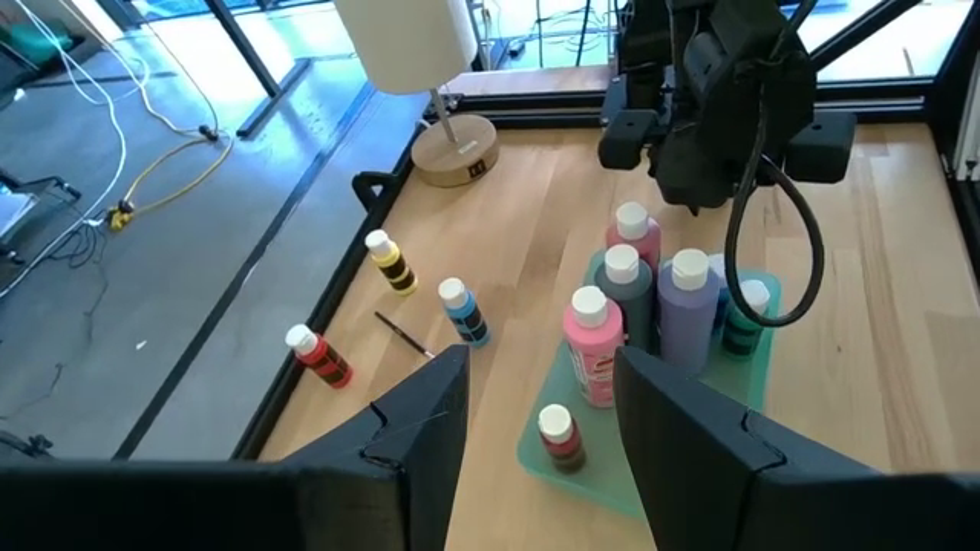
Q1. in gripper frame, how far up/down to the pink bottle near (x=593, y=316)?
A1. down: 4.1 in

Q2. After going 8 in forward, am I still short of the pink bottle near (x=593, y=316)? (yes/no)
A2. yes

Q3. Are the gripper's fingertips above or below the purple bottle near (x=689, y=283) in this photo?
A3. below

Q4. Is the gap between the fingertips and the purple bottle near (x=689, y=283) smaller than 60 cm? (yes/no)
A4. yes

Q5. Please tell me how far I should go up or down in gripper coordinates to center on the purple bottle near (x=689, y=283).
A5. down: 3.2 in

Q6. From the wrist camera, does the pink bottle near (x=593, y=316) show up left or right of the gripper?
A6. right

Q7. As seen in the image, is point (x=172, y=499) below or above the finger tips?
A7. below

